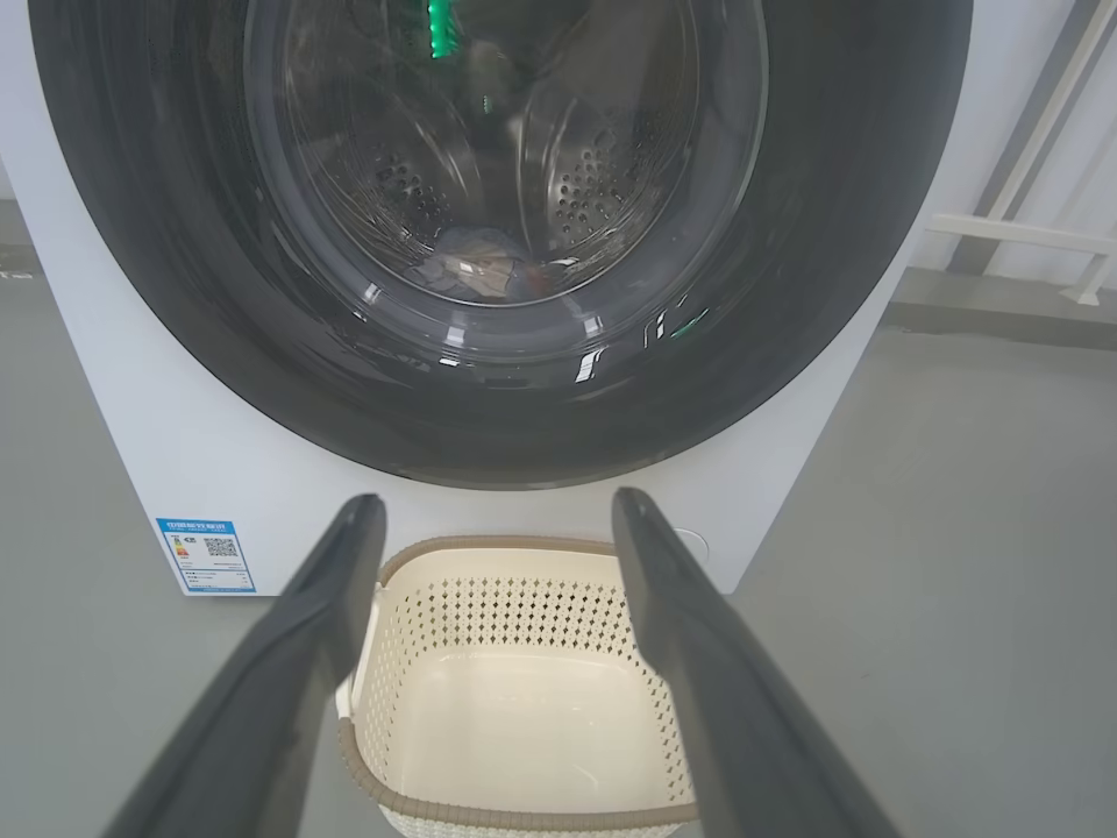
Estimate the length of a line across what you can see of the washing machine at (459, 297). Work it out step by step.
Real span: about 57.0 cm
Edge pixels: (55, 297), (888, 297)
Span in the image = 888 - 55 = 833 px
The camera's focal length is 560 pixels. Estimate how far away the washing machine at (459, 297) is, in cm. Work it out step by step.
Distance = focal length * real span / span in the image = 560 * 57.0 / 833 = 38.3 cm
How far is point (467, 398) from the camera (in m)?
0.390
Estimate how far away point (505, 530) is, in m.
0.511
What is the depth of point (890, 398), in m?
0.981
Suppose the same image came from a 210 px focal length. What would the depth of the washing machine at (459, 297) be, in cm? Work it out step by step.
Distance = focal length * real span / span in the image = 210 * 57.0 / 833 = 14.4 cm
